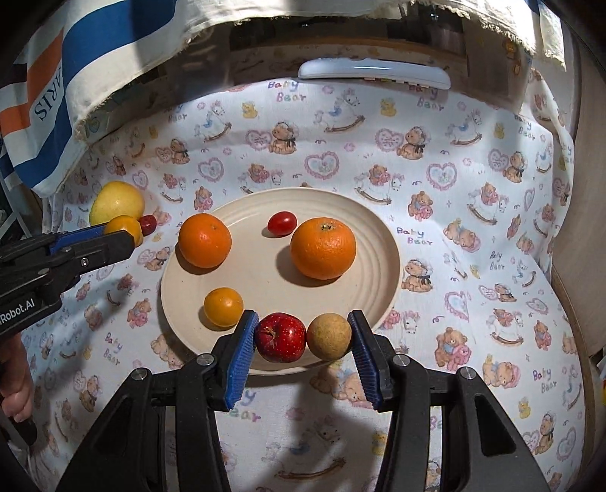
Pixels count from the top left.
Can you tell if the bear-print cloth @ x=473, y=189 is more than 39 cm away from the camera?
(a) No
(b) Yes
(a) No

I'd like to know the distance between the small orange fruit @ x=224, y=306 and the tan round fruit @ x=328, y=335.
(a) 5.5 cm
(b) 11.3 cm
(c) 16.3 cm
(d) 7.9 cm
(d) 7.9 cm

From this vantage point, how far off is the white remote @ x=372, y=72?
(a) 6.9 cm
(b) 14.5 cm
(b) 14.5 cm

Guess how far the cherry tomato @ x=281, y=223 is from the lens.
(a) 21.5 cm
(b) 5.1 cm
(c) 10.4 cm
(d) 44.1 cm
(a) 21.5 cm

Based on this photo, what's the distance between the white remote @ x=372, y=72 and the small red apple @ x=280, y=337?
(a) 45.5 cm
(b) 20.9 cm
(b) 20.9 cm

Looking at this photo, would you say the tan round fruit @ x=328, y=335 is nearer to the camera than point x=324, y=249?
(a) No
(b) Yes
(b) Yes

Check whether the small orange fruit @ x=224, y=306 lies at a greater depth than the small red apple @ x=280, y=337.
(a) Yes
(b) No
(a) Yes

